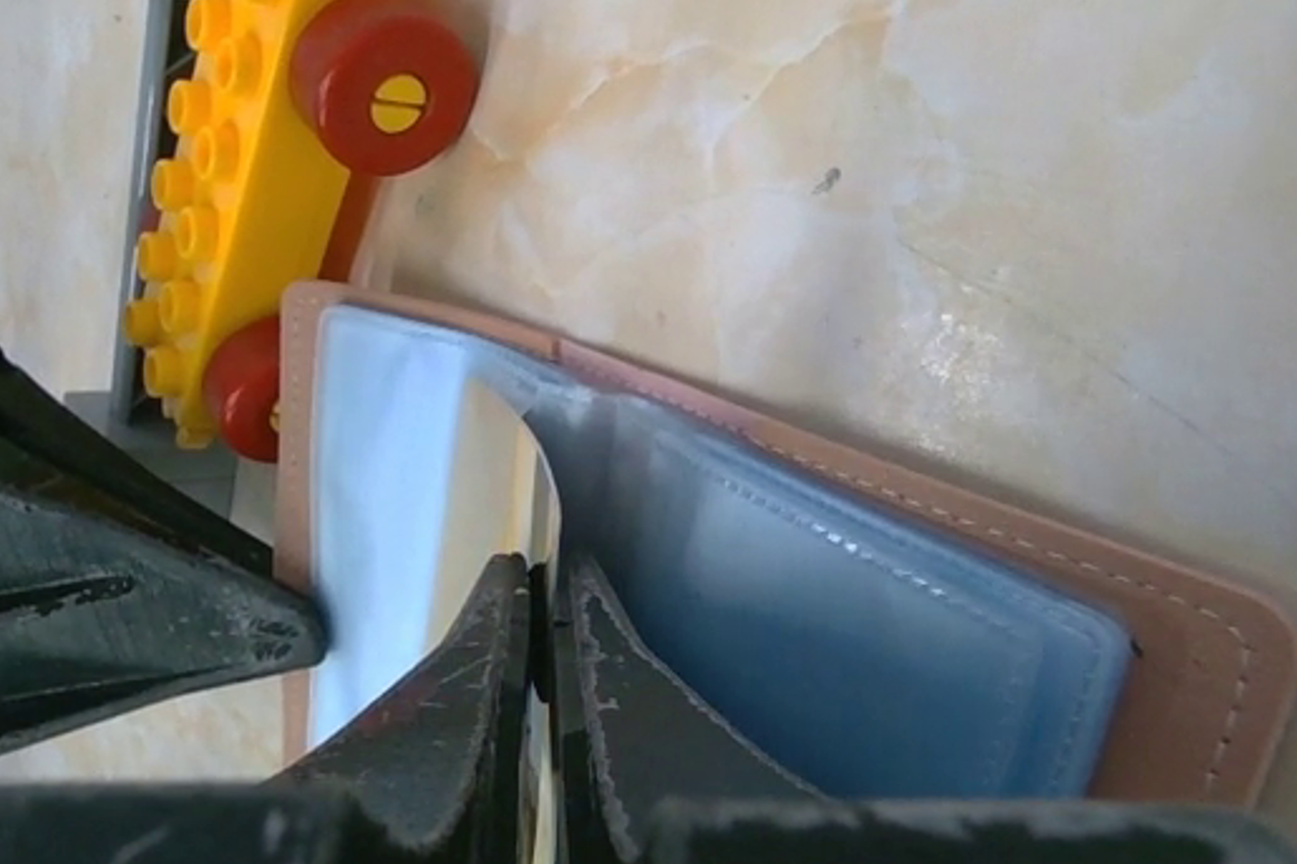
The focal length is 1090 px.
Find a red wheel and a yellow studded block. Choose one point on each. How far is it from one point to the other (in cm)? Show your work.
Red wheel: at (381, 66), depth ≈ 16.5 cm
Yellow studded block: at (248, 185), depth ≈ 18.1 cm
Gap across the image ≈ 2.9 cm
Depth gap = 18.1 - 16.5 = 1.6 cm
Straight-line distance = sqrt(gap across the image^2 + depth gap^2) = sqrt(2.9^2 + 1.6^2) = 3.3 cm
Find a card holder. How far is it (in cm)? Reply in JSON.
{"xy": [910, 668], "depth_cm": 11.2}
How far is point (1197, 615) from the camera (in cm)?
9.4
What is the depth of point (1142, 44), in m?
0.10
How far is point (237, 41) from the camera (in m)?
0.17
